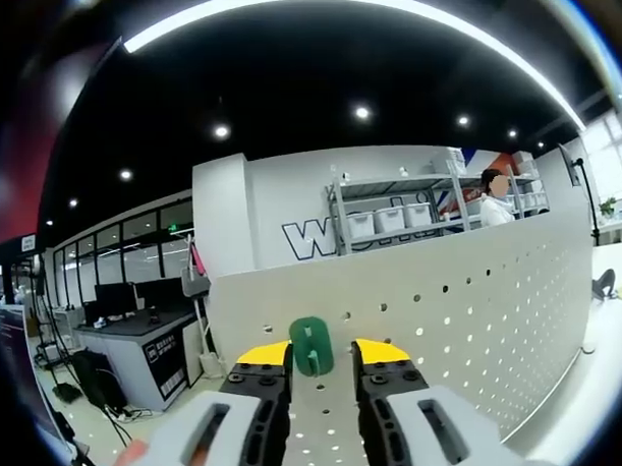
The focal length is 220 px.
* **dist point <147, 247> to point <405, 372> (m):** 4.08
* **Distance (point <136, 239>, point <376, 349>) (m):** 4.29
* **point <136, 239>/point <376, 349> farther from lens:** point <136, 239>
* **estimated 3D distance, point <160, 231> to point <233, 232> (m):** 1.81
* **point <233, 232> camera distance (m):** 2.31
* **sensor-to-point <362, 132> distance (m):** 2.78
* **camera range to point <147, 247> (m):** 2.94
